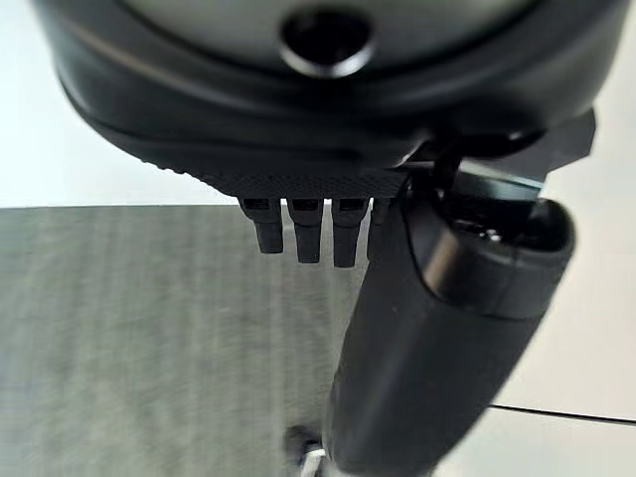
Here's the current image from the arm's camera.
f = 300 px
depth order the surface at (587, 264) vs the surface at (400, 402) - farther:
the surface at (587, 264)
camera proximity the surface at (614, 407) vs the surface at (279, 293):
the surface at (614, 407)
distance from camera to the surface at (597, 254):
208mm
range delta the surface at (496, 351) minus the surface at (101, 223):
-542mm
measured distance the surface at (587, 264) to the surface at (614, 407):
97mm
